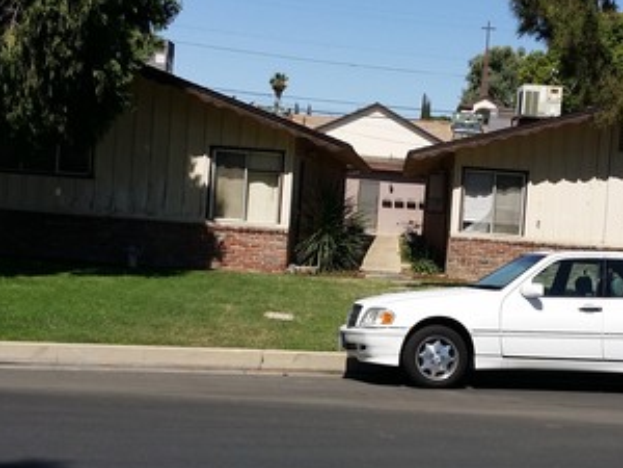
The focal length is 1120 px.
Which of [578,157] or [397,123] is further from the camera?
[397,123]

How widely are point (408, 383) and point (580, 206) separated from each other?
41.3 ft

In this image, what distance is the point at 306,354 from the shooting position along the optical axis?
12.6 meters

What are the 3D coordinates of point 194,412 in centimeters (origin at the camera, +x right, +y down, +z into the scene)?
(-95, 146, 922)

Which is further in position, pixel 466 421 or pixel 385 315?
pixel 385 315

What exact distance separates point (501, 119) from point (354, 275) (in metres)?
19.5

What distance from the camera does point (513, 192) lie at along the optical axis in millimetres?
23332

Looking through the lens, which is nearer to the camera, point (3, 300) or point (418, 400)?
point (418, 400)

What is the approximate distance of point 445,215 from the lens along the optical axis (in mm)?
25272

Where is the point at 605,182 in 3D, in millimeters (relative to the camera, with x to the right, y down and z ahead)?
(6112, -1084, 23017)

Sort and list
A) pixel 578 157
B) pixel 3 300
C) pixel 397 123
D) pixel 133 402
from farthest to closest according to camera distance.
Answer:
pixel 397 123
pixel 578 157
pixel 3 300
pixel 133 402

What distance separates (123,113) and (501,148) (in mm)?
7685

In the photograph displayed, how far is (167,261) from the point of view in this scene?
22.2m

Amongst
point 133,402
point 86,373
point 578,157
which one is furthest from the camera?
point 578,157

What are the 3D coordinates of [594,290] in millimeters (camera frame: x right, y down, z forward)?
(2923, 577, 11398)

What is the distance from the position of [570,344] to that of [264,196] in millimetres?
11612

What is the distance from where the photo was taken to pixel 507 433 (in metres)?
8.71

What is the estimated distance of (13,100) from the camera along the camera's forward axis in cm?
1688

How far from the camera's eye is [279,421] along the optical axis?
29.3 ft

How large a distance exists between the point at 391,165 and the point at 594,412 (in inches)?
1056

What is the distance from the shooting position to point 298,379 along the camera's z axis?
11788 mm

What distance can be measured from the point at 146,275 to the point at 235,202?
325cm

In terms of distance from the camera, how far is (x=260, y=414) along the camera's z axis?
363 inches
